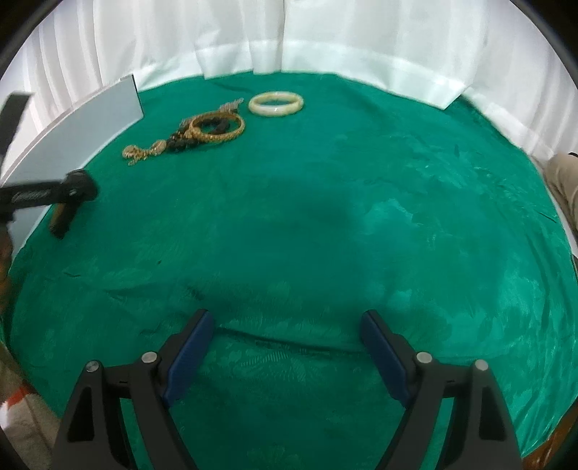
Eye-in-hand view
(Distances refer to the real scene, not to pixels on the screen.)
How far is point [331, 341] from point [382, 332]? Approximately 1.1 in.
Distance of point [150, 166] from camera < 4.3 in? No.
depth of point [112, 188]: Approximately 7.2 in.
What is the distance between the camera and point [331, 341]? Approximately 4.1 in.
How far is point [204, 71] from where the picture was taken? Approximately 15.3 in.
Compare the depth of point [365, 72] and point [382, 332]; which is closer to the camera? Point [382, 332].
